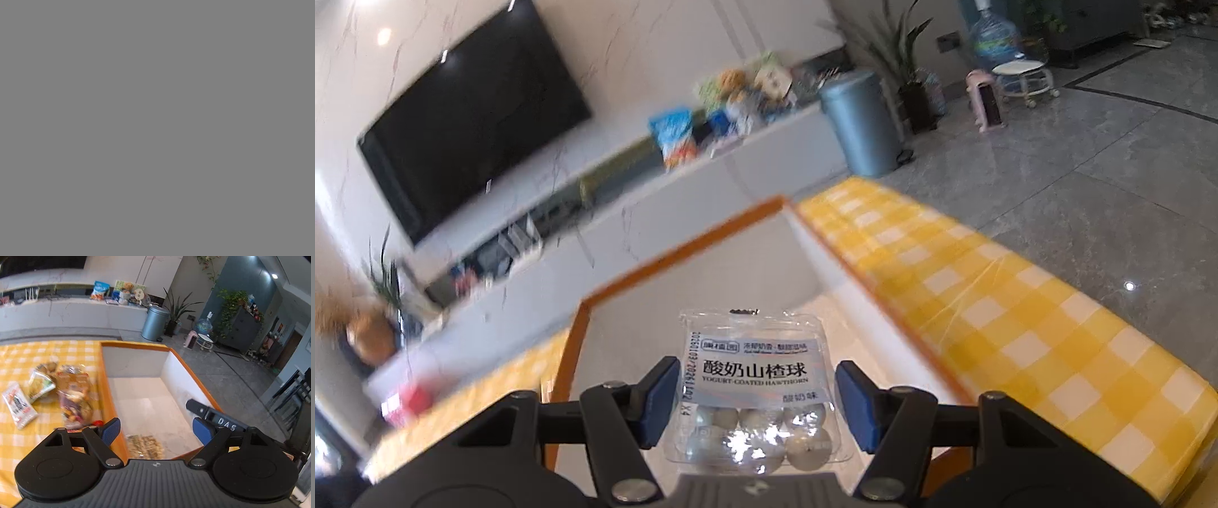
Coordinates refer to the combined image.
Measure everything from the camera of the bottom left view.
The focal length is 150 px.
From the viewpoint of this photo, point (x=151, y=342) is 1623 millimetres away.
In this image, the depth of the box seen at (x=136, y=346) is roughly 358 millimetres.
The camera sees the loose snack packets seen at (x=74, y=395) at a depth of 241 millimetres.
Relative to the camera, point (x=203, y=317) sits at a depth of 2162 millimetres.
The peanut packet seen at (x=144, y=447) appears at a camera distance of 258 millimetres.
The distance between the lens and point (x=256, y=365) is 2841 millimetres.
